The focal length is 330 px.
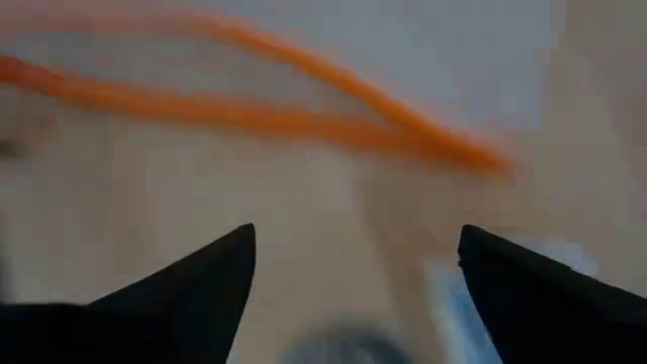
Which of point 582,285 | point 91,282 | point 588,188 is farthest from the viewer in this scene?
point 91,282

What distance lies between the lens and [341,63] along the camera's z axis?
0.186 meters

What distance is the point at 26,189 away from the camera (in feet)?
0.740

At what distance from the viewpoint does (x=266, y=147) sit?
19.3cm

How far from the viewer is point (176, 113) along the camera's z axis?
206 mm

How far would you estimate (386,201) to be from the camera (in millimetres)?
177

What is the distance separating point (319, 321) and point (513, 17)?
0.190m

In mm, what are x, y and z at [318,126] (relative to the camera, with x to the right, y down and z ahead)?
(-3, -32, 187)

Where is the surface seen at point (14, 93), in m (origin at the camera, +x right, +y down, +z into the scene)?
(-0.222, -0.064, 0.233)

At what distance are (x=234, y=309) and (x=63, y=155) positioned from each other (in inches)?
8.37

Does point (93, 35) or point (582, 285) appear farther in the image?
point (93, 35)

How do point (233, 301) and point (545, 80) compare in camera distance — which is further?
point (545, 80)

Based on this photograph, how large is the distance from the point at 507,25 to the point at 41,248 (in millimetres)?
316

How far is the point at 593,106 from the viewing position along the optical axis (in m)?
0.158

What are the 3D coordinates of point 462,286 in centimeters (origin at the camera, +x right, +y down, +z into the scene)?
(7.0, 5.3, 16.7)

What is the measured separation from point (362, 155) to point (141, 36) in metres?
0.168

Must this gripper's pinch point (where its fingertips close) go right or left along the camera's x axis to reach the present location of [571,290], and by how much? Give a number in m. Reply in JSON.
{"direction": "right", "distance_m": 0.038}

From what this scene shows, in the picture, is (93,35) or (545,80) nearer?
(545,80)

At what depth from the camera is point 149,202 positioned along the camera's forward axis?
0.206m

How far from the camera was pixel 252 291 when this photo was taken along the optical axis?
0.189 m

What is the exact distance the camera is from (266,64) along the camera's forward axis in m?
0.196

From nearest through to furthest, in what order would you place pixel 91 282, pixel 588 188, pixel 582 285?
pixel 582 285 → pixel 588 188 → pixel 91 282

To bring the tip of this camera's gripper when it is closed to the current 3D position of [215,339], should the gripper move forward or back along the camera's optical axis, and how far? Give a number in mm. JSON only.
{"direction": "back", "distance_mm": 34}

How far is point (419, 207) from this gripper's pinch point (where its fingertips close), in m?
0.075

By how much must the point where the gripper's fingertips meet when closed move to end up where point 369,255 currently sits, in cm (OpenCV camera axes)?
(1.4, 2.0, 6.9)

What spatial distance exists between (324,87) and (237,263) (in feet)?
0.424

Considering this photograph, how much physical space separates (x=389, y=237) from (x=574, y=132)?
0.104 m
